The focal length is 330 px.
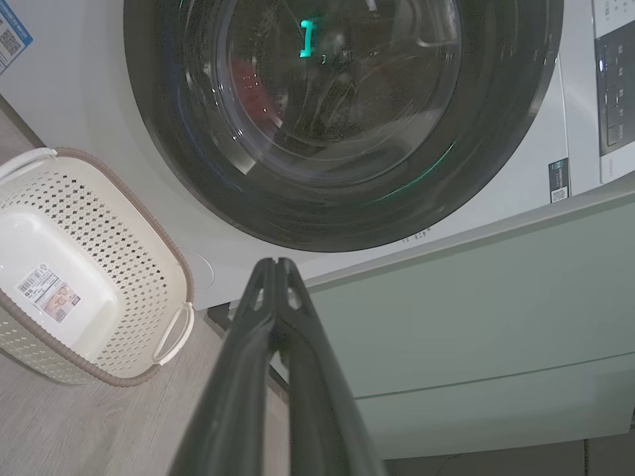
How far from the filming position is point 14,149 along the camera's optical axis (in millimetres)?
452

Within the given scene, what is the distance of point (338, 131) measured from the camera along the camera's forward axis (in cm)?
46.0

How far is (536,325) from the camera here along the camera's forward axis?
64.5 centimetres

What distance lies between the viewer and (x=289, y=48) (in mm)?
405

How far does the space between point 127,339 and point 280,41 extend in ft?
1.608

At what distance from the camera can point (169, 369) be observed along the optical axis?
61.0 cm

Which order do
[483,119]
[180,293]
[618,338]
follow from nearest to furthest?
[483,119] < [180,293] < [618,338]

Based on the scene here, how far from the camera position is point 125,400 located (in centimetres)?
50.6

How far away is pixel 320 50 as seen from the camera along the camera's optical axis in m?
0.403

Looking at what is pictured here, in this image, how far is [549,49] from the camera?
356 millimetres

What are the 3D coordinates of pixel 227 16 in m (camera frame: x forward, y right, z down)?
(0.370, -0.108, -0.267)

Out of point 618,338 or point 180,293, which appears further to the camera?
point 618,338

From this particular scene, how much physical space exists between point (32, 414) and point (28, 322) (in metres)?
0.189

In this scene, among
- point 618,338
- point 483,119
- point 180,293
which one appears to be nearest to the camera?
point 483,119

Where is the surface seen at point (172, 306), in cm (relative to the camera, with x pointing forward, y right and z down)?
(50.9, -23.5, 11.1)

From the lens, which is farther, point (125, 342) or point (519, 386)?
point (519, 386)

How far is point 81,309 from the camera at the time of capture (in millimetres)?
474

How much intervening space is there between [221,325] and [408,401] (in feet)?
1.689

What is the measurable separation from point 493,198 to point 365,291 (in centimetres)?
25.9

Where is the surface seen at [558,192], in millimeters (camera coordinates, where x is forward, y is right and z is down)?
(483, 338, -65)

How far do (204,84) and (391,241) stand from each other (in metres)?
0.341

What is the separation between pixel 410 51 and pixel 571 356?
68.9cm
